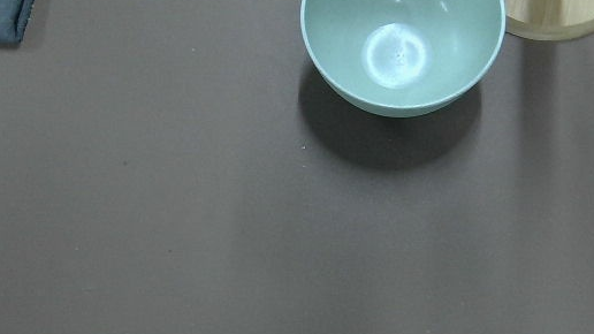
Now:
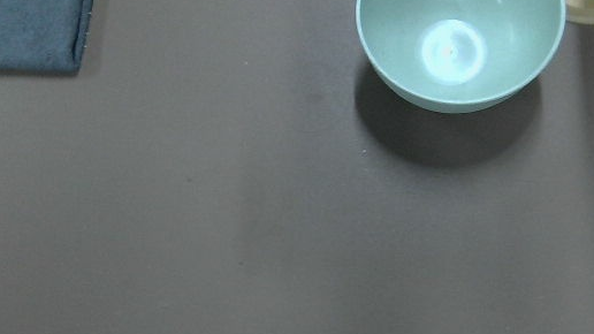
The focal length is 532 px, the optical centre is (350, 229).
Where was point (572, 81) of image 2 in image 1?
[512, 94]
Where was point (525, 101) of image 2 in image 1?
[465, 111]
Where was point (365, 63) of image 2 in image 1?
[309, 62]
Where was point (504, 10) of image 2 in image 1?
[450, 19]
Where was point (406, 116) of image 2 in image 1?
[348, 116]
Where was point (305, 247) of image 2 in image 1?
[237, 239]
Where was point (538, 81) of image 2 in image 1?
[477, 92]
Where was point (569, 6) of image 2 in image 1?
[513, 19]
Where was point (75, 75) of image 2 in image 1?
[16, 47]
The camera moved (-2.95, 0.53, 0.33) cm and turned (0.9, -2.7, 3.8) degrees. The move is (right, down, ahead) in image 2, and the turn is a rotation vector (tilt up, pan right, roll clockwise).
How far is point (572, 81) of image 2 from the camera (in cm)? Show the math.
Match in image 1: (512, 94)
Lens distortion: small
Without the rotation = (512, 94) rotated by (-0.9, 2.7, -3.8) degrees = (530, 89)
Shift in x = 530 - 572 = -42 px
Pixels from centre = 530 - 350 = 180 px
Depth = (focal length * move right - pixels from centre * move ahead) / shift = (532 * (-2.95) - 180 * 0.33) / (-42) = (-1569.4 - 59.4) / (-42) = -1628.8 / (-42) = 38.8 cm
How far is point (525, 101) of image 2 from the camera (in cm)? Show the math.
Match in image 1: (465, 111)
Lens distortion: small
Without the rotation = (465, 111) rotated by (-0.9, 2.7, -3.8) degrees = (483, 110)
Shift in x = 483 - 525 = -42 px
Pixels from centre = 483 - 350 = 133 px
Depth = (focal length * move right - pixels from centre * move ahead) / shift = (532 * (-2.95) - 133 * 0.33) / (-42) = (-1569.4 - 43.89) / (-42) = -1613.29 / (-42) = 38.4 cm
